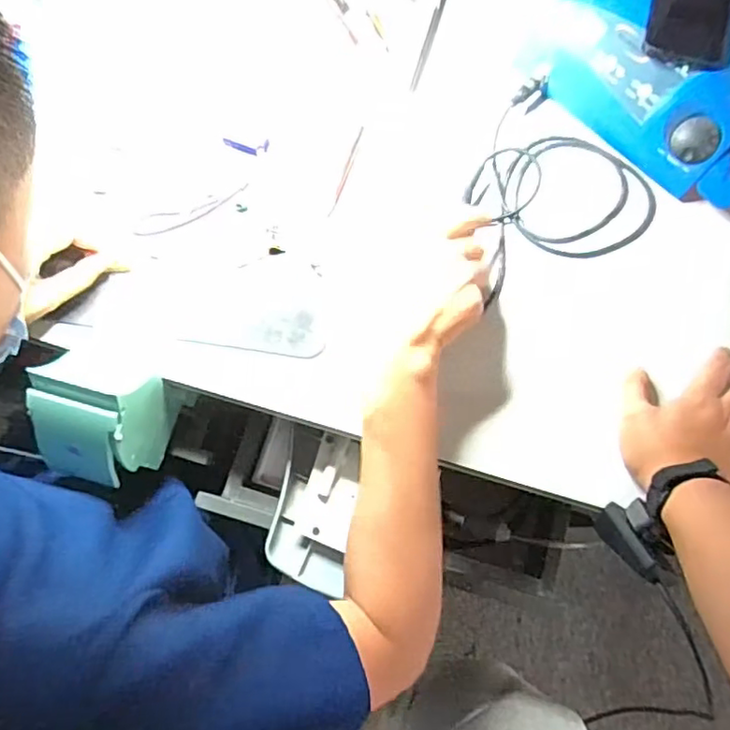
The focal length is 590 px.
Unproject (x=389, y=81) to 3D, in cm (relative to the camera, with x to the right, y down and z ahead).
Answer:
(2.7, -30.8, 64.3)

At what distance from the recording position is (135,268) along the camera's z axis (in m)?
0.569

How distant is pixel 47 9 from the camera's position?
1.972 ft

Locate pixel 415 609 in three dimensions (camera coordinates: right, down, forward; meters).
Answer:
(0.038, 0.184, 0.444)

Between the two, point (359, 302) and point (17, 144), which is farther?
point (359, 302)

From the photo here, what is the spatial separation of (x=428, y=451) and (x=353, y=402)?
95 millimetres

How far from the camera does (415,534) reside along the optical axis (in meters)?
0.455

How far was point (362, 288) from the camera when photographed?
553mm

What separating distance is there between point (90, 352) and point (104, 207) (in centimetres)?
16.2

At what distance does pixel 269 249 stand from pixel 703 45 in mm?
461

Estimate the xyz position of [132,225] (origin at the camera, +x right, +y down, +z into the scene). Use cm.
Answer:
(-23.0, -13.8, 58.4)

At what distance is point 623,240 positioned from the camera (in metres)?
0.593

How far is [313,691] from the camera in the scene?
35.2 centimetres

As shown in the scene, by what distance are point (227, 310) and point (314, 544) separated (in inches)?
9.59

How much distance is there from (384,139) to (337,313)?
0.653 feet

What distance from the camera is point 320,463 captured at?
1.911 feet

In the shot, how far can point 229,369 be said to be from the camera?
0.540 metres

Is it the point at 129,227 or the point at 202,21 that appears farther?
the point at 202,21

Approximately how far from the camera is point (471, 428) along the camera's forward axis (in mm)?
537

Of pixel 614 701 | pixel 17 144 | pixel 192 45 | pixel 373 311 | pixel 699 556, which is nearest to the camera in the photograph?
pixel 17 144

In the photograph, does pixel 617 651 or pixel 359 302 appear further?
pixel 617 651

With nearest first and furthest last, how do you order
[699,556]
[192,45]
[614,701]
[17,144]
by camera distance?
[17,144] < [699,556] < [192,45] < [614,701]

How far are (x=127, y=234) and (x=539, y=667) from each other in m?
1.272
